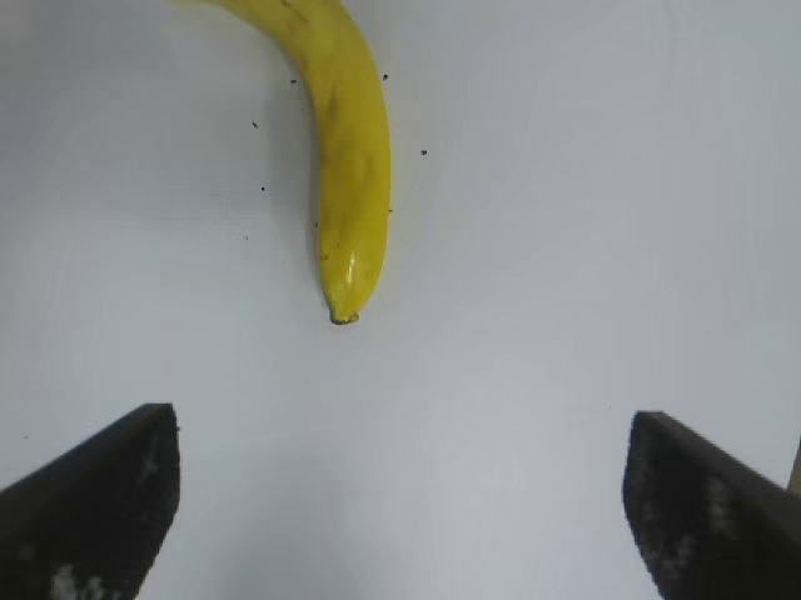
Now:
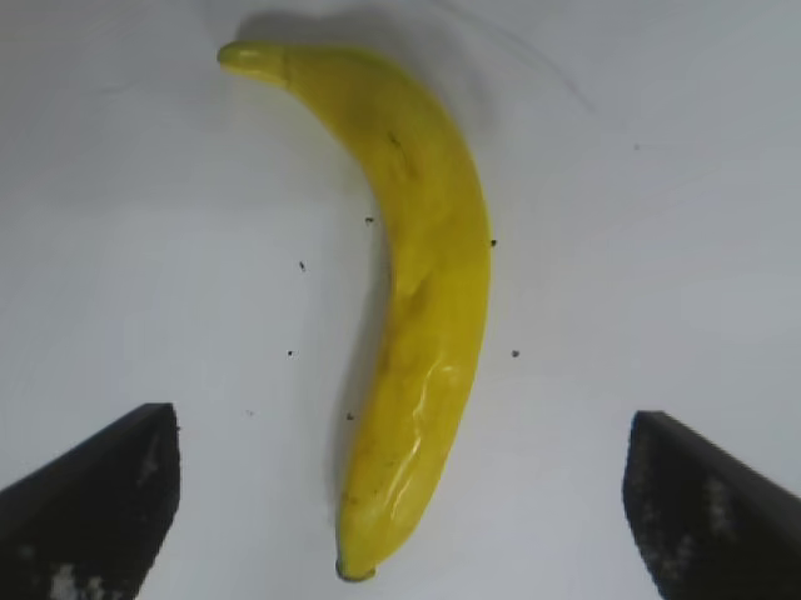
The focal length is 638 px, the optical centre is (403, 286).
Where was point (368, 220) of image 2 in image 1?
[292, 82]
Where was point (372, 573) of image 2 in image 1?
[356, 316]
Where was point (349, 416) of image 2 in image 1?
[316, 224]
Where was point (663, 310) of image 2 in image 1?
[522, 91]
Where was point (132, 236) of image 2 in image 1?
[131, 134]
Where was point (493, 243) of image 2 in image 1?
[385, 76]
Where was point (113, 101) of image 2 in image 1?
[96, 44]
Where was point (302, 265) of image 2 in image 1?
[254, 124]
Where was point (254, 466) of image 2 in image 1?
[260, 278]
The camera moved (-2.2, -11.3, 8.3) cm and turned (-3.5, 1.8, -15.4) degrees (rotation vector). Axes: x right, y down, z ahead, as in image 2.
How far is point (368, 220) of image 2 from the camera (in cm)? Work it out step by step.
Match in image 1: (292, 82)
Lens distortion: small
With the camera's turn undone = (292, 82) rotated by (3.5, -1.8, 15.4) degrees = (334, 12)
Disparity in y = 12 - 220 = -208 px
Pixels from centre = 12 - 286 = -274 px
Depth = (focal length · move down - pixels from centre · move ahead) / disparity = (638 · (-11.3) - (-274) · 8.3) / (-208) = (-7209.4 - (-2274.2)) / (-208) = -4935.2 / (-208) = 23.7 cm
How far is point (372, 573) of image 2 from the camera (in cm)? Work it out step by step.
Match in image 1: (356, 316)
Lens distortion: small
With the camera's turn undone = (356, 316) rotated by (3.5, -1.8, 15.4) degrees = (335, 261)
Disparity in y = 261 - 573 = -312 px
Pixels from centre = 261 - 286 = -25 px
Depth = (focal length · move down - pixels from centre · move ahead) / disparity = (638 · (-11.3) - (-25) · 8.3) / (-312) = (-7209.4 - (-207.5)) / (-312) = -7001.9 / (-312) = 22.4 cm
